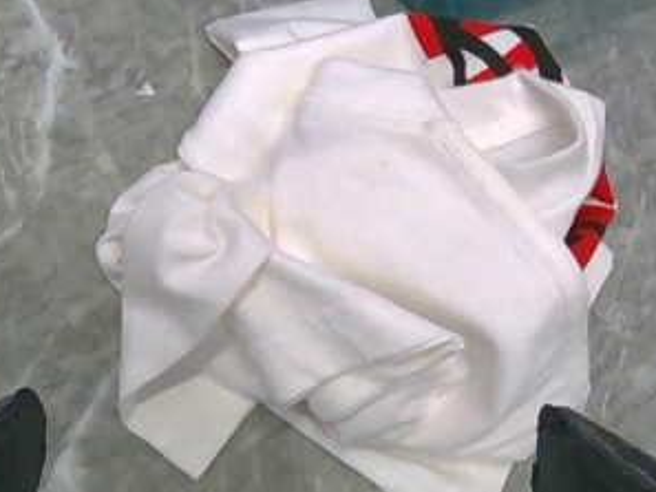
[request] Is the spot at pixel (520, 91) at less than 7.2 in from the camera? Answer yes or no.
[reply] no
[request] What's the distance from my viewpoint to the spot at pixel (356, 217)? (in inches) Answer in a sentence.
[reply] The camera is separated from the spot at pixel (356, 217) by 13.3 in.
[request] Tell me if the spot at pixel (339, 471) is beyond 30 in from the camera. Answer yes or no.
[reply] no
